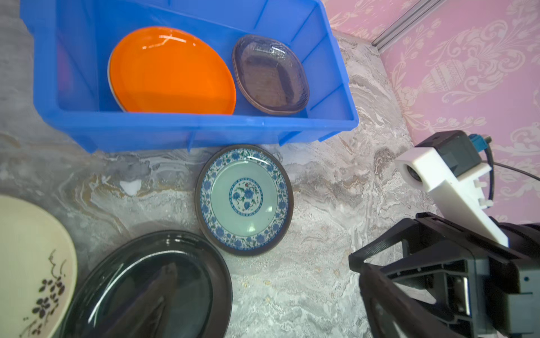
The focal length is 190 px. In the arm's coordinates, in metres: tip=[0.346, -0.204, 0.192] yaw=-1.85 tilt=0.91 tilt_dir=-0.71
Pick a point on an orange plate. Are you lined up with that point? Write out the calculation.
Orange plate: at (169, 74)
Going straight down, the gripper lands at: (204, 252)
Offset right in the image ~ -0.069 m
Offset up in the image ~ 0.213 m
Image right, in the arm's axes = (cos(yaw), sin(yaw)) = (cos(-1.85), sin(-1.85)) = (-0.276, -0.961)
Image up, in the arm's axes = (-sin(yaw), cos(yaw)) = (0.961, -0.276)
Move = offset right * image right + offset up * image up = -0.069 * (-0.276, -0.961) + 0.213 * (0.961, -0.276) = (0.224, 0.008) m
New position = tip + move = (0.346, -0.204) + (0.224, 0.008) = (0.570, -0.196) m
Distance to move = sqrt(0.224**2 + 0.008**2) = 0.224 m
Lined up (within 0.02 m)? 0.224 >= 0.02, so no
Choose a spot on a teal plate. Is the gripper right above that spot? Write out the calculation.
Teal plate: at (244, 189)
Going straight down, the gripper lands at: (204, 252)
Offset right in the image ~ 0.054 m
Offset up in the image ~ 0.080 m
Image right, in the arm's axes = (cos(yaw), sin(yaw)) = (cos(-1.85), sin(-1.85)) = (-0.276, -0.961)
Image up, in the arm's axes = (-sin(yaw), cos(yaw)) = (0.961, -0.276)
Move = offset right * image right + offset up * image up = 0.054 * (-0.276, -0.961) + 0.080 * (0.961, -0.276) = (0.062, -0.074) m
New position = tip + move = (0.346, -0.204) + (0.062, -0.074) = (0.408, -0.278) m
Distance to move = sqrt(0.062**2 + (-0.074)**2) = 0.097 m
Lined up (within 0.02 m)? 0.097 >= 0.02, so no
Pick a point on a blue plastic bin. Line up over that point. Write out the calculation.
Blue plastic bin: at (77, 29)
Going straight down, the gripper lands at: (204, 252)
Offset right in the image ~ -0.154 m
Offset up in the image ~ 0.204 m
Image right, in the arm's axes = (cos(yaw), sin(yaw)) = (cos(-1.85), sin(-1.85)) = (-0.276, -0.961)
Image up, in the arm's axes = (-sin(yaw), cos(yaw)) = (0.961, -0.276)
Move = offset right * image right + offset up * image up = -0.154 * (-0.276, -0.961) + 0.204 * (0.961, -0.276) = (0.239, 0.092) m
New position = tip + move = (0.346, -0.204) + (0.239, 0.092) = (0.585, -0.112) m
Distance to move = sqrt(0.239**2 + 0.092**2) = 0.256 m
Lined up before moving (within 0.02 m)? 0.256 >= 0.02, so no
